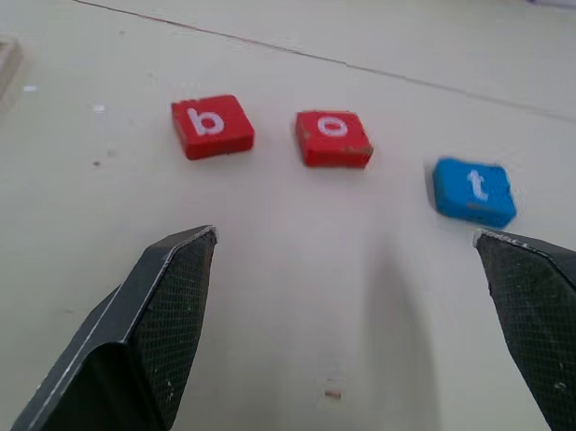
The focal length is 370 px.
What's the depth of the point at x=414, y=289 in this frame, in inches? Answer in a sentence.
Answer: I'd say 5.4 inches.
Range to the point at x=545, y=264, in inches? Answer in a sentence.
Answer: It's about 2.8 inches away.
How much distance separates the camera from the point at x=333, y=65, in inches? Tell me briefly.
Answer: Around 9.1 inches.
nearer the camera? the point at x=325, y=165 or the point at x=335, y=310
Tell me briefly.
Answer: Looks like the point at x=335, y=310.
